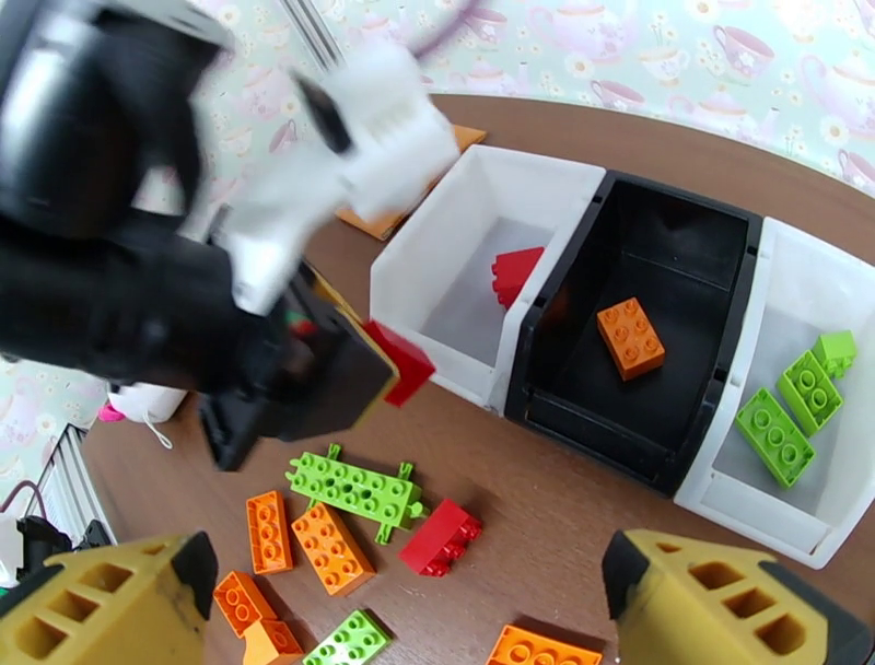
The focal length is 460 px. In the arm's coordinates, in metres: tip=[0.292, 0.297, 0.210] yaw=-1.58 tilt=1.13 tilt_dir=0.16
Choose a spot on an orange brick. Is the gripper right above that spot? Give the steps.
Orange brick: pixel (630, 337)
Spot straight below the gripper: (534, 596)
Gap right in the image ≈ 0.086 m
Gap up in the image ≈ 0.152 m
Image right, in the arm's axes = (cos(yaw), sin(yaw)) = (cos(-1.58), sin(-1.58)) = (-0.009, -1.000)
Image up, in the arm's axes = (-sin(yaw), cos(yaw)) = (1.000, -0.009)
Move = gap right × image right + gap up × image up = 0.086 × (-0.009, -1.000) + 0.152 × (1.000, -0.009) = (0.151, -0.087) m
Goal = tip + move = (0.292, 0.297) + (0.151, -0.087) = (0.443, 0.210) m
Length of the move = √(0.151² + (-0.087)²) = 0.174 m
Lined up (within 0.02 m)? 0.174 ≥ 0.02, so no
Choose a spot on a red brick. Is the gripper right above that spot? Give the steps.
Red brick: pixel (441, 537)
Spot straight below the gripper: (534, 596)
Gap right in the image ≈ -0.050 m
Gap up in the image ≈ 0.041 m
Image right, in the arm's axes = (cos(yaw), sin(yaw)) = (cos(-1.58), sin(-1.58)) = (-0.009, -1.000)
Image up, in the arm's axes = (-sin(yaw), cos(yaw)) = (1.000, -0.009)
Move = gap right × image right + gap up × image up = -0.050 × (-0.009, -1.000) + 0.041 × (1.000, -0.009) = (0.041, 0.050) m
Goal = tip + move = (0.292, 0.297) + (0.041, 0.050) = (0.333, 0.347) m
Length of the move = √(0.041² + 0.050²) = 0.065 m
Lined up (within 0.02 m)? 0.065 ≥ 0.02, so no
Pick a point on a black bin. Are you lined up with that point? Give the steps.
Black bin: pixel (645, 416)
Spot straight below the gripper: (534, 596)
Gap right in the image ≈ 0.086 m
Gap up in the image ≈ 0.104 m
Image right, in the arm's axes = (cos(yaw), sin(yaw)) = (cos(-1.58), sin(-1.58)) = (-0.009, -1.000)
Image up, in the arm's axes = (-sin(yaw), cos(yaw)) = (1.000, -0.009)
Move = gap right × image right + gap up × image up = 0.086 × (-0.009, -1.000) + 0.104 × (1.000, -0.009) = (0.103, -0.087) m
Goal = tip + move = (0.292, 0.297) + (0.103, -0.087) = (0.395, 0.210) m
Length of the move = √(0.103² + (-0.087)²) = 0.135 m
Lined up (within 0.02 m)? 0.135 ≥ 0.02, so no
